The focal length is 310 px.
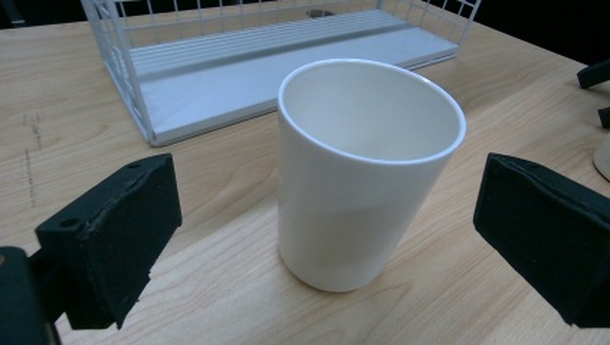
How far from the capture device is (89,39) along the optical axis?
1.177ft

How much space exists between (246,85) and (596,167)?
1.066 feet

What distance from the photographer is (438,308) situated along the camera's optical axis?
0.172 meters

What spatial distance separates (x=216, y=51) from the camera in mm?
331

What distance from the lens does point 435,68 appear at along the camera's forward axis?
39.5 cm

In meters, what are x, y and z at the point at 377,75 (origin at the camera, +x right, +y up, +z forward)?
(0.035, 0.047, 0.151)

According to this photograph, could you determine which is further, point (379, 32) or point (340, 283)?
point (379, 32)

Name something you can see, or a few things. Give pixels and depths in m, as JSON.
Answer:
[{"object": "cup", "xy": [360, 178], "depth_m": 0.103}]

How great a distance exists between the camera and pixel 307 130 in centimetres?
16.1

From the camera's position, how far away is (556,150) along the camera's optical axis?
0.293 metres

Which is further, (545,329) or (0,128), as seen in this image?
(0,128)

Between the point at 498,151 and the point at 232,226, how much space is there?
0.242 meters

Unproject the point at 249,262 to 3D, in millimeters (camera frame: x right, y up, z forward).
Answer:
(-32, -52, 181)

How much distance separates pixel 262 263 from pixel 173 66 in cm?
22.0

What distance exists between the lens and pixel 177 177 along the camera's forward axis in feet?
0.725

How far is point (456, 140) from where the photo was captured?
108 mm

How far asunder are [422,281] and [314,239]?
8.6 centimetres
